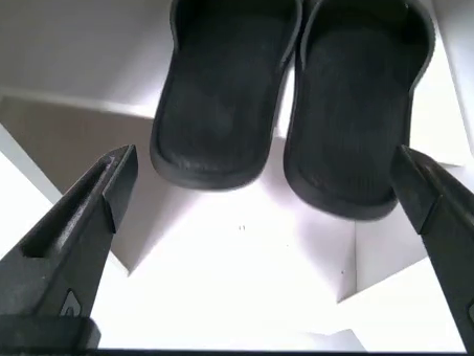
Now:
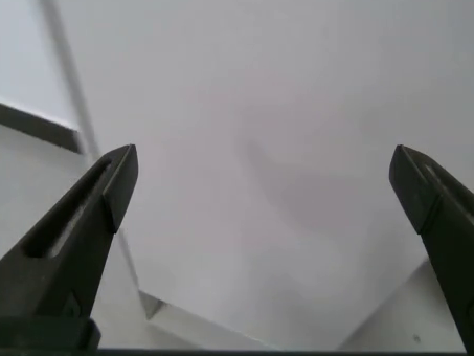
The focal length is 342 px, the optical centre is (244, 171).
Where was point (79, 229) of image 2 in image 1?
on the gripper
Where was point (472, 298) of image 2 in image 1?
on the gripper
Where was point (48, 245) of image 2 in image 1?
on the gripper
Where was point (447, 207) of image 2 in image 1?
on the gripper
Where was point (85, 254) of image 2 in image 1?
on the gripper
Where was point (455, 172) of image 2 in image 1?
out of view
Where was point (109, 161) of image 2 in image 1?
on the gripper
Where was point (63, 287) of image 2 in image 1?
on the gripper
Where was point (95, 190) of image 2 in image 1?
on the gripper
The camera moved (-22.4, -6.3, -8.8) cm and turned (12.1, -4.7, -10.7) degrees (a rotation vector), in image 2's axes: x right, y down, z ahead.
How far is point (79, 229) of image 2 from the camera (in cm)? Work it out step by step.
Match in image 1: it moves with the camera, so can't triangulate
Depth by eye ≈ 8.4 cm
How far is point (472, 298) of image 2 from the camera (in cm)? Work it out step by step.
Match in image 1: it moves with the camera, so can't triangulate
Depth by eye ≈ 8.2 cm
